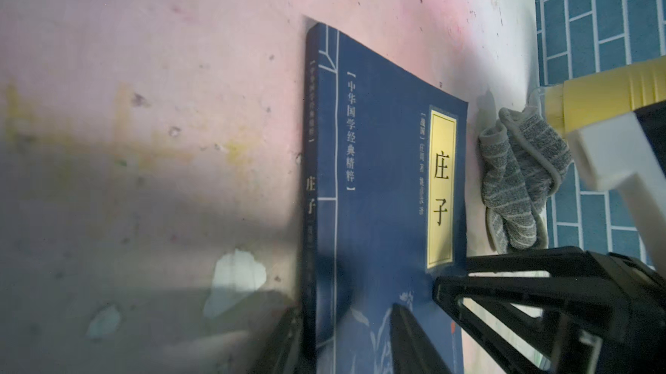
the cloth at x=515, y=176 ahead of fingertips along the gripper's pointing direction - 0.155 meters
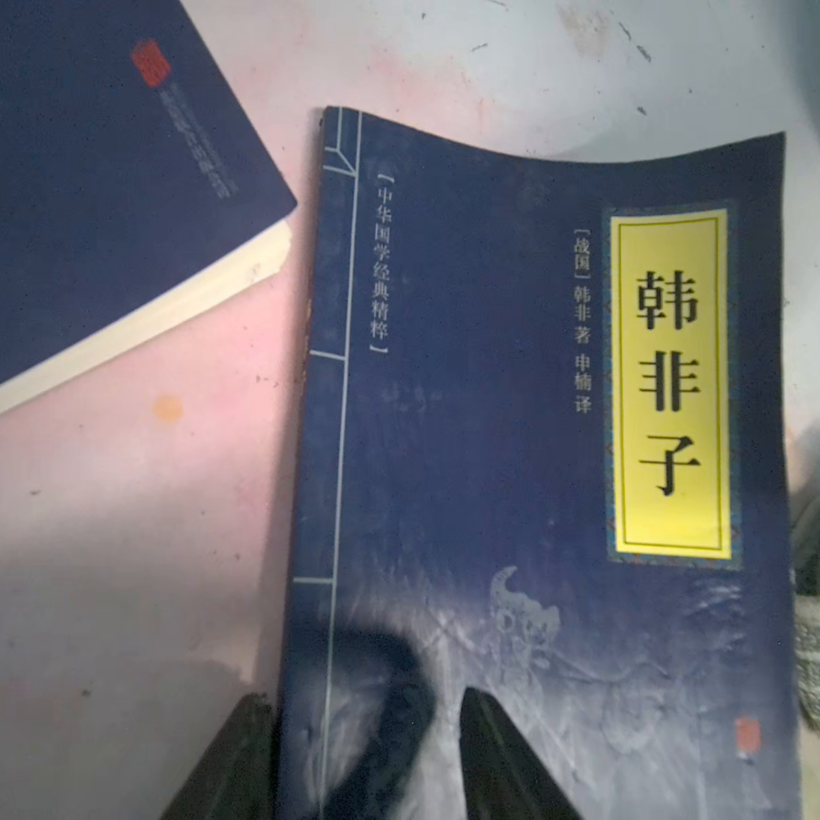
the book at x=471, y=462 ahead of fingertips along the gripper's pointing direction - 0.038 meters
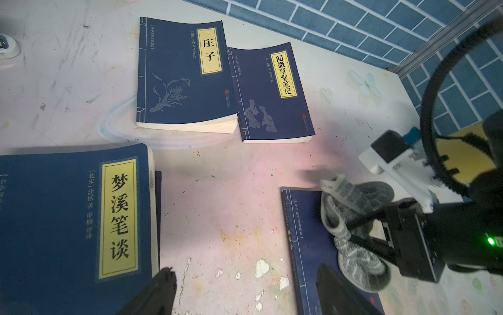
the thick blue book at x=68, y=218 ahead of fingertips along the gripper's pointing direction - 0.050 meters
